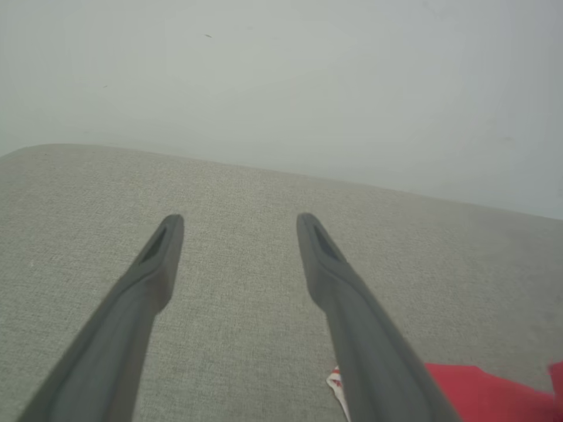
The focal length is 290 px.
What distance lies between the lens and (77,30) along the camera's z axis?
0.488 meters

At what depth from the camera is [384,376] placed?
5.7cm

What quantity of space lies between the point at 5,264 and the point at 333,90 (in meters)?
0.564

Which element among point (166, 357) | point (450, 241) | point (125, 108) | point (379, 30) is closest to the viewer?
point (166, 357)

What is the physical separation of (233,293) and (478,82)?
61.7cm

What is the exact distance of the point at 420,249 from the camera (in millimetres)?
351

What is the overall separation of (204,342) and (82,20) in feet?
2.017

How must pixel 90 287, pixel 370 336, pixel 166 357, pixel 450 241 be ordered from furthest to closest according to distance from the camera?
pixel 450 241
pixel 90 287
pixel 166 357
pixel 370 336

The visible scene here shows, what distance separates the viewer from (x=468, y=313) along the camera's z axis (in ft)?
0.940

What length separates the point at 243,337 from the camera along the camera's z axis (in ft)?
0.730

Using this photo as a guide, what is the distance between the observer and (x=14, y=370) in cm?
16.7

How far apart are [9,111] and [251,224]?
679mm

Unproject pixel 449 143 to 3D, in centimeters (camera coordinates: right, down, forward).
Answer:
(35.8, -14.5, 64.4)

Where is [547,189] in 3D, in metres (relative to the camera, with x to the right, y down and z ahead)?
(0.625, -0.051, 0.716)

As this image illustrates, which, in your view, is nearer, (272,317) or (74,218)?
(272,317)

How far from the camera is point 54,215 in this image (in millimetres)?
283

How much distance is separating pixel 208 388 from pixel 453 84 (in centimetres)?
64.8

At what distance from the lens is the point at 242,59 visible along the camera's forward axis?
1.742 ft

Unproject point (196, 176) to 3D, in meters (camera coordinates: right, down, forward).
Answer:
(-0.124, -0.051, 0.408)

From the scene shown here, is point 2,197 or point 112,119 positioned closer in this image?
point 2,197

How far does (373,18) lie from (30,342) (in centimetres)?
63.2

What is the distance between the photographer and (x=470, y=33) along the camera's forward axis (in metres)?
0.521
